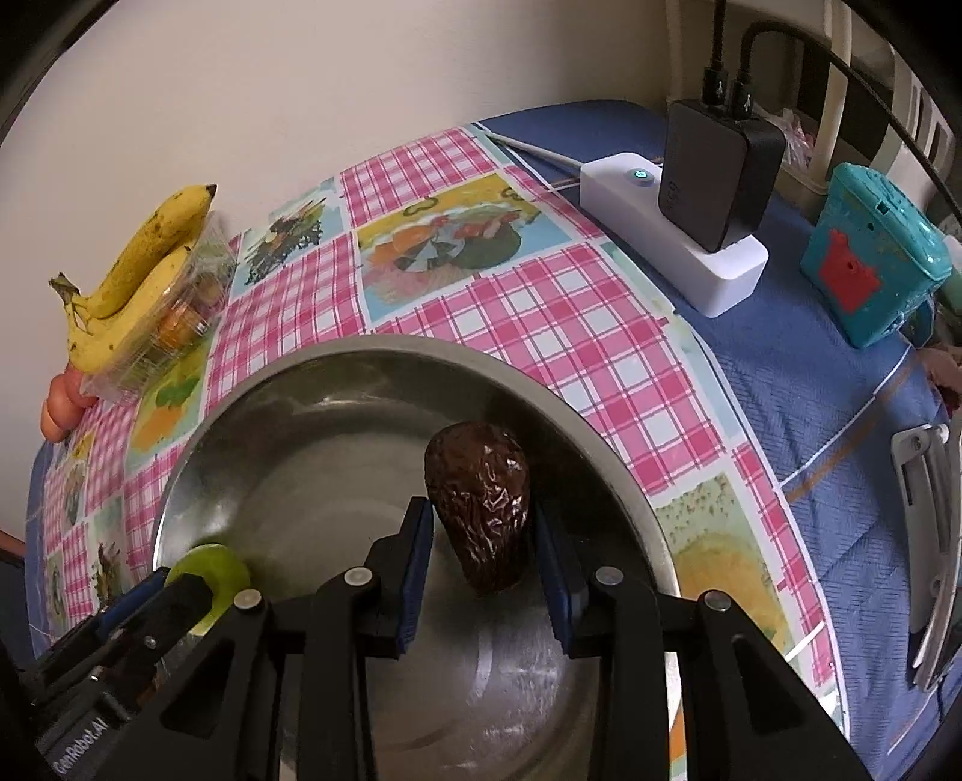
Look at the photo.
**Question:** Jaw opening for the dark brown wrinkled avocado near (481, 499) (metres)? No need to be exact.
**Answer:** The dark brown wrinkled avocado near (481, 499) is approximately 0.03 metres in width.

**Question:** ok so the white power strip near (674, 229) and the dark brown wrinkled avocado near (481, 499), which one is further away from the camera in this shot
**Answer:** Measured from the camera, the farther of the white power strip near (674, 229) and the dark brown wrinkled avocado near (481, 499) is the white power strip.

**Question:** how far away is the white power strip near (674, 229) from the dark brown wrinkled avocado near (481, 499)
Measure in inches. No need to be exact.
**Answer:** The dark brown wrinkled avocado near (481, 499) and the white power strip near (674, 229) sit about 6 inches from each other.

